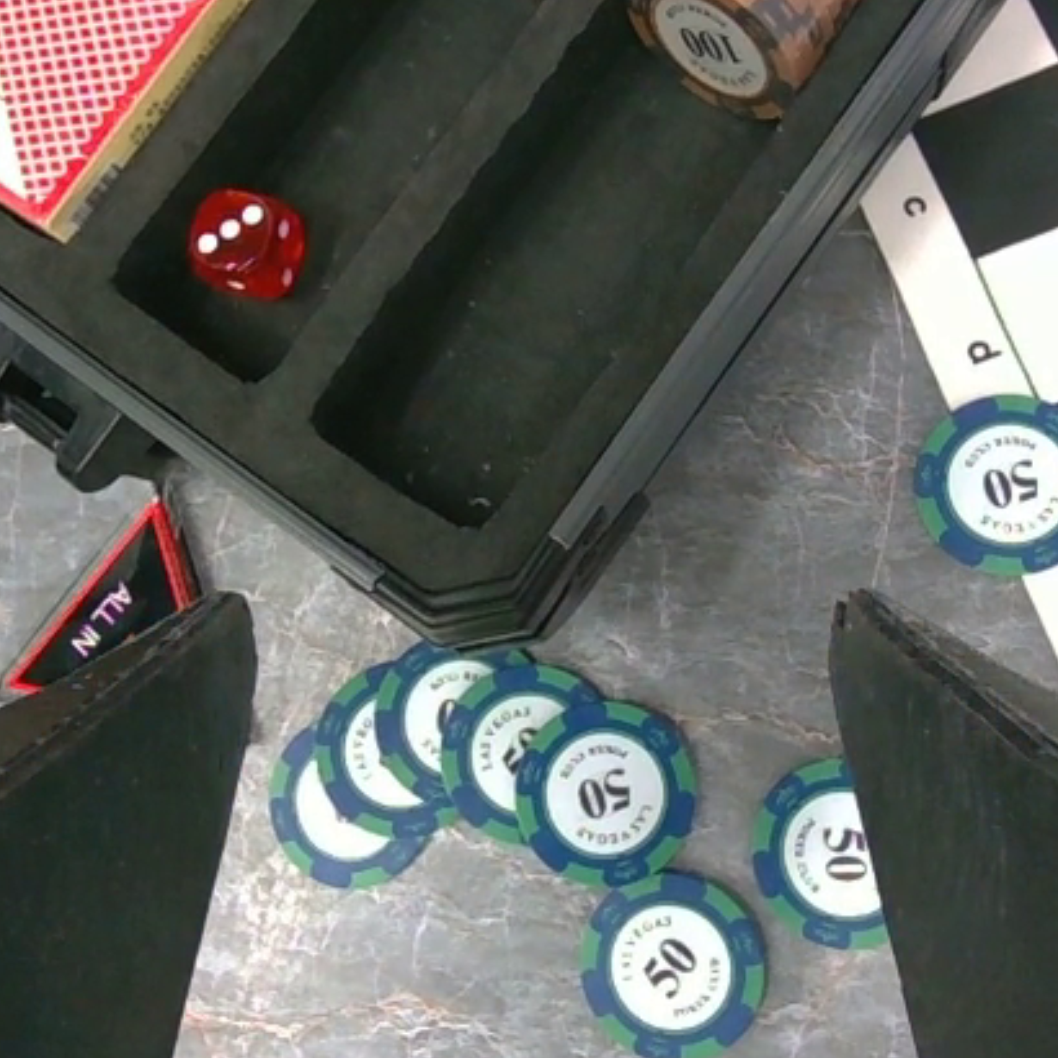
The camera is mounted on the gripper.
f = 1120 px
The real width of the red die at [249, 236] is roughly 0.023 meters.
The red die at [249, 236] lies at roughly 0.222 meters from the camera.
